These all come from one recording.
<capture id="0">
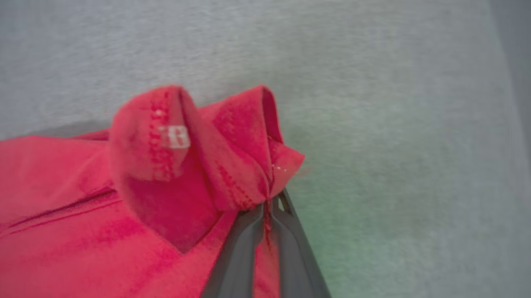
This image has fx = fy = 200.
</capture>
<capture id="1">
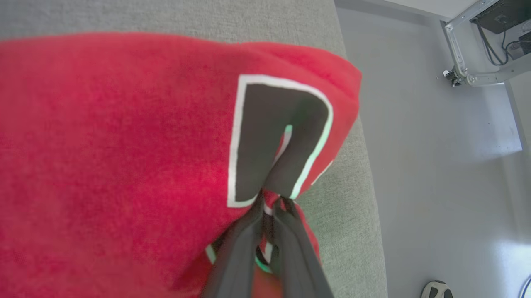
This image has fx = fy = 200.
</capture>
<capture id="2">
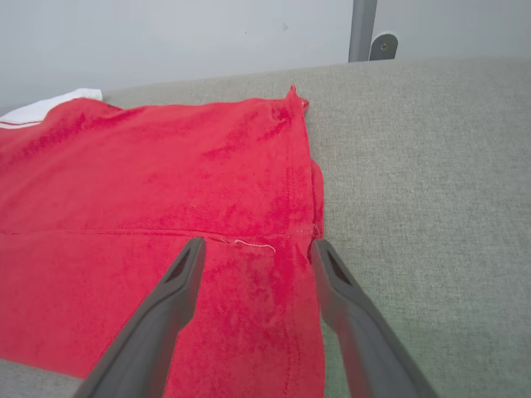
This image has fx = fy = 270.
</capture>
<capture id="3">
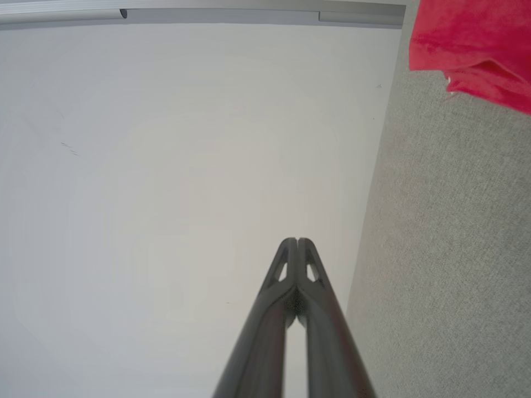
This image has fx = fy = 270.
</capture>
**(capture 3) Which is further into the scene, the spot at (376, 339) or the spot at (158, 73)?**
spot at (158, 73)

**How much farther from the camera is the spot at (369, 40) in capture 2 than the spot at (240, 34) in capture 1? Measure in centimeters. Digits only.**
34

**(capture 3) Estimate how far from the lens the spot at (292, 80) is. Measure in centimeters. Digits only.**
53

